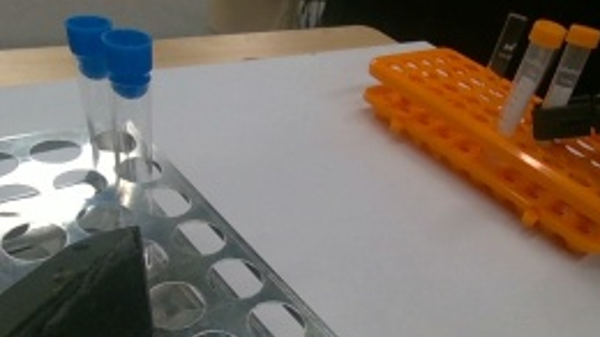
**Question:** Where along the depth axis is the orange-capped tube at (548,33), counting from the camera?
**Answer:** The camera is 323 millimeters from the orange-capped tube at (548,33).

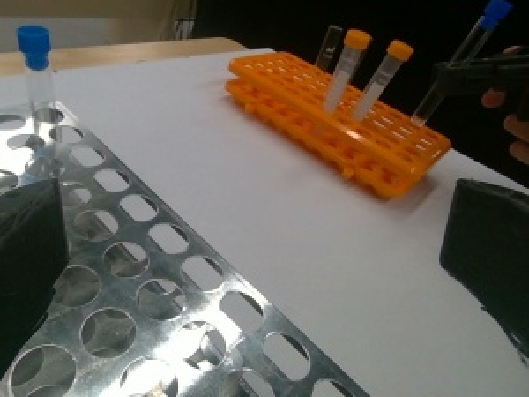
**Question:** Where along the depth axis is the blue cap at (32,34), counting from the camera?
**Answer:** The camera is 194 millimeters from the blue cap at (32,34).

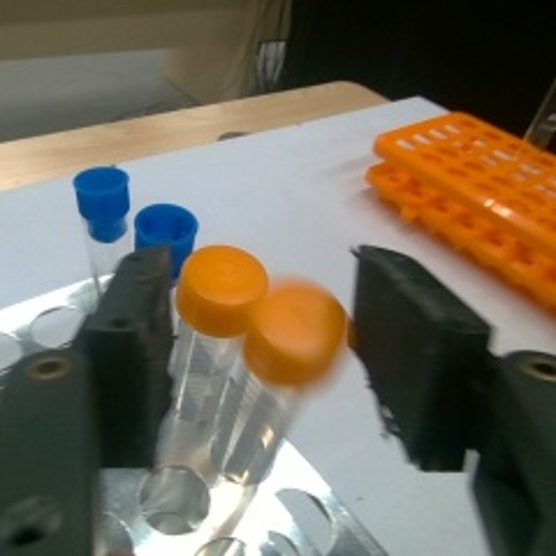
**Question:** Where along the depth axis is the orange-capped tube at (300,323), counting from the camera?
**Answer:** The camera is 106 millimeters from the orange-capped tube at (300,323).

